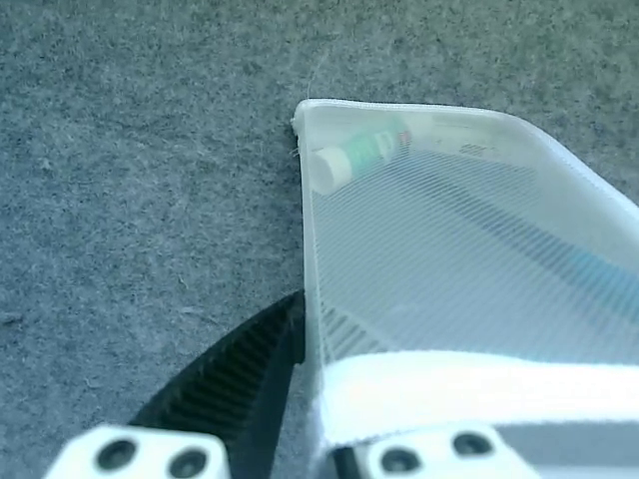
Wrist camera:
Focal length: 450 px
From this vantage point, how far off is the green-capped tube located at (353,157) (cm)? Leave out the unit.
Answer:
24.4
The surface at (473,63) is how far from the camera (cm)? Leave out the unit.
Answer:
26.2
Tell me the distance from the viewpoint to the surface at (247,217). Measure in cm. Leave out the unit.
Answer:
26.5
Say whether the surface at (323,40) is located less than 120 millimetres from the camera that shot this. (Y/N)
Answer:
N
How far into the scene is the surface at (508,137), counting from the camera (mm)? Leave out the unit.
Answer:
254
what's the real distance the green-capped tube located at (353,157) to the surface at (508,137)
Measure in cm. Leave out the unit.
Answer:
8.9
